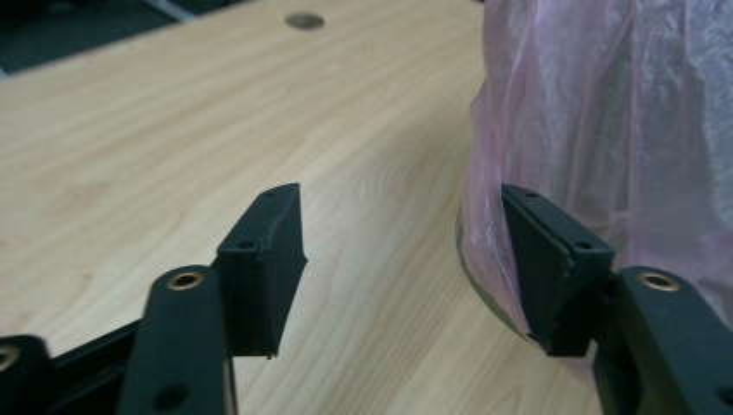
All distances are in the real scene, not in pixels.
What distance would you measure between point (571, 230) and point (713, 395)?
0.037m

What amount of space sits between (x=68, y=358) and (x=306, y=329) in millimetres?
158

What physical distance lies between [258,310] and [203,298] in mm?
14

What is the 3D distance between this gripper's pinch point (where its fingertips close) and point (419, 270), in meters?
0.137

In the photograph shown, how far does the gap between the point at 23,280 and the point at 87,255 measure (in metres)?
0.032

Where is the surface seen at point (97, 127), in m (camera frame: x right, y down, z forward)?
(-0.215, -0.064, 0.299)

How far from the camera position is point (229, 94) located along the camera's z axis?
0.345m

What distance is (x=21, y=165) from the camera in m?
0.265

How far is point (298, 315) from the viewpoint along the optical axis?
0.709ft

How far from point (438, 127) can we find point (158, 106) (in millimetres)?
249

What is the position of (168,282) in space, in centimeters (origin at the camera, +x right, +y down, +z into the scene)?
(-3.7, 1.4, 7.1)

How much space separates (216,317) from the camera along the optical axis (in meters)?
0.062

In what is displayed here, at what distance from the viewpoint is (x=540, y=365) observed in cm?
21.0

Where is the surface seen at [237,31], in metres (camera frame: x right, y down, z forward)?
(-0.145, -0.200, 0.426)

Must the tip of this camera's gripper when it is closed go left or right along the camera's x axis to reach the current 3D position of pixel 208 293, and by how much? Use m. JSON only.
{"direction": "left", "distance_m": 0.039}

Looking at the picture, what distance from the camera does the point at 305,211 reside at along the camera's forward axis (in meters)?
0.265

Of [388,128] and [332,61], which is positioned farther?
[332,61]

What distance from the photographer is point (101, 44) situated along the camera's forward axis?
1557mm

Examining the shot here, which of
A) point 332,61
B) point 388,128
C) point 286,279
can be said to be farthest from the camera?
point 332,61

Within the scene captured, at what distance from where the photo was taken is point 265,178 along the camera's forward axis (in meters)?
0.282

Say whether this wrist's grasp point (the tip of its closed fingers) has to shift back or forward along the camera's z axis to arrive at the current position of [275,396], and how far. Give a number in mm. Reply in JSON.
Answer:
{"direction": "forward", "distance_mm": 75}

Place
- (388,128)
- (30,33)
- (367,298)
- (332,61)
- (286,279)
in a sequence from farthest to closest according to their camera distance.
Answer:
(30,33), (332,61), (388,128), (367,298), (286,279)

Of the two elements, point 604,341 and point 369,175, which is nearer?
point 604,341

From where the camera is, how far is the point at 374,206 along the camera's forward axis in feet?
0.903

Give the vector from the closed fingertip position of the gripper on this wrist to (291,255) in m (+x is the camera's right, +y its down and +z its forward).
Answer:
(-0.029, 0.005, -0.018)

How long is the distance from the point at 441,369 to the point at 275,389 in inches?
3.50

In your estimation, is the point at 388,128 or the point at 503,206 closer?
the point at 503,206
